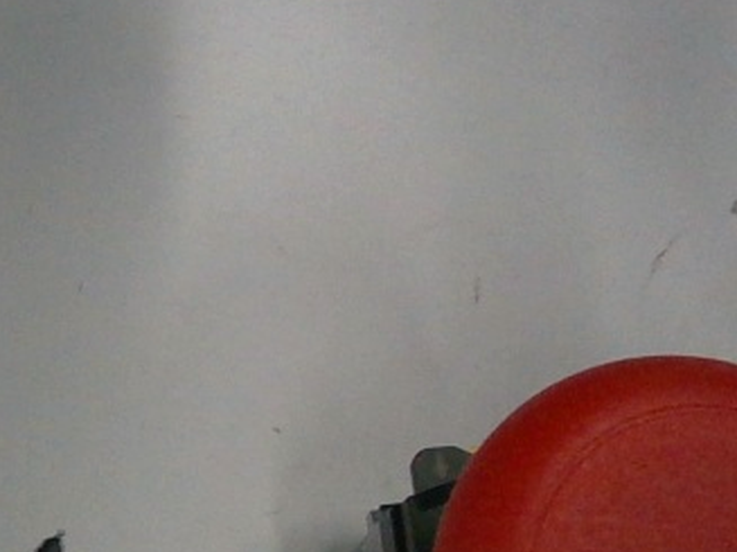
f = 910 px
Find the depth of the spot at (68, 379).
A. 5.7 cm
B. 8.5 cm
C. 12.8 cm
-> C.
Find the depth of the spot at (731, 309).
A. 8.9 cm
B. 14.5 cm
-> B.
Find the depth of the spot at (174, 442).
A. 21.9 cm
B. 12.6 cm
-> B.
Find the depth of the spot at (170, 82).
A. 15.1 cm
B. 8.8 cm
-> A.
